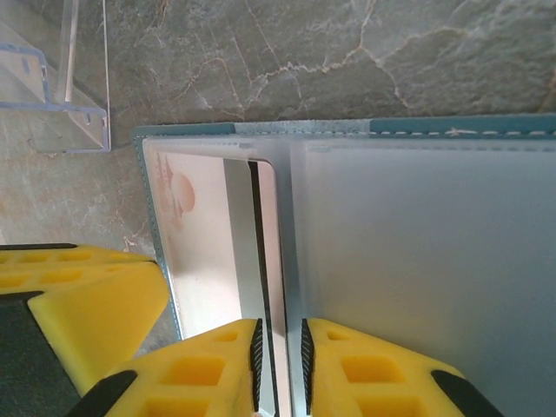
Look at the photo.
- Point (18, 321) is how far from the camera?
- 8.0 cm
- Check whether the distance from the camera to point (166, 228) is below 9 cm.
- no
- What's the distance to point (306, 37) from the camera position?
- 7.8 cm
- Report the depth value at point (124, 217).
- 17.8 cm
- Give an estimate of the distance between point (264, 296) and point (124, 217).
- 11.3 cm
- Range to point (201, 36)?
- 10.0 cm
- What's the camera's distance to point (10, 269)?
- 9.9 cm
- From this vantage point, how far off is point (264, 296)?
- 9.8 cm
